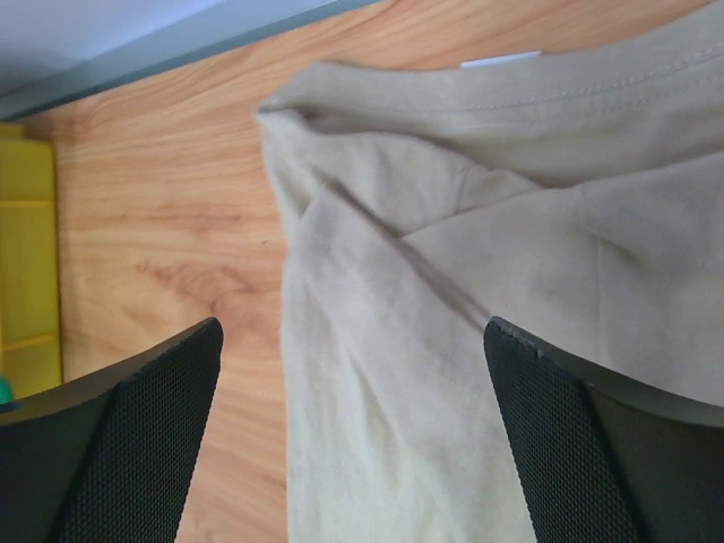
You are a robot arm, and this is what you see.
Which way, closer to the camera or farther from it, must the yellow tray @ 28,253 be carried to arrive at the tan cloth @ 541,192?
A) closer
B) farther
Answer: A) closer
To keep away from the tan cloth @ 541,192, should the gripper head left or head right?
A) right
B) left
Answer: B) left
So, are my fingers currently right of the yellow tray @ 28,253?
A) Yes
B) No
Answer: A) Yes
